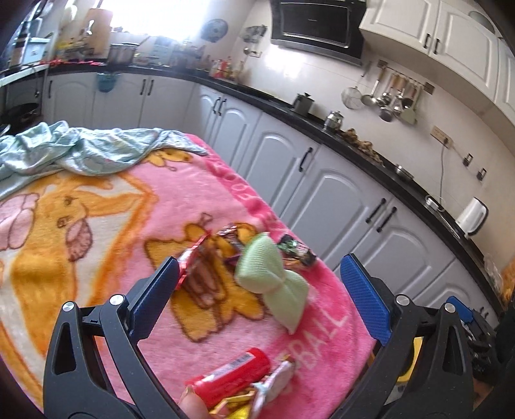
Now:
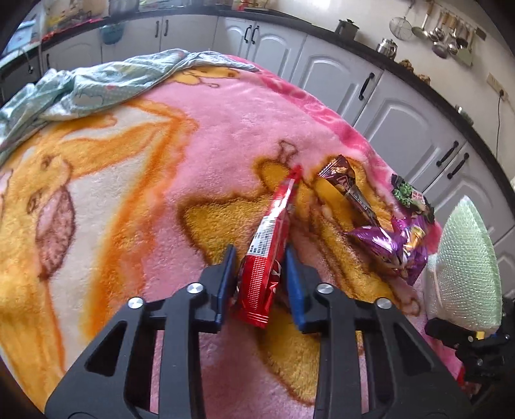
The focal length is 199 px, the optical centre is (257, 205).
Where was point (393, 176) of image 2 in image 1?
[285, 235]
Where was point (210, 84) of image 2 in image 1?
[171, 167]
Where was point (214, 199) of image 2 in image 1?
[160, 240]
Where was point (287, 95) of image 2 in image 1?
[221, 178]
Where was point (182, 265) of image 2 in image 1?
[143, 264]
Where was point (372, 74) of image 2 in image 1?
[310, 149]
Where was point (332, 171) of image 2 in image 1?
[225, 231]
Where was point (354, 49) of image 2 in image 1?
[299, 127]
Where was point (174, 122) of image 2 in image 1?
[145, 195]
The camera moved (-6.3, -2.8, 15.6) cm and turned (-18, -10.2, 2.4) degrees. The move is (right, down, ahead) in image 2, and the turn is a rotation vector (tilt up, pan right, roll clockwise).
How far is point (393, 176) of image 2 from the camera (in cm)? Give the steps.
In image 1: (285, 235)
Lens distortion: too large to triangulate
Depth by eye: about 22.7 cm
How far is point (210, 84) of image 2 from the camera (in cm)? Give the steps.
In image 1: (171, 167)
Lens distortion: too large to triangulate
Depth by eye: about 26.9 cm
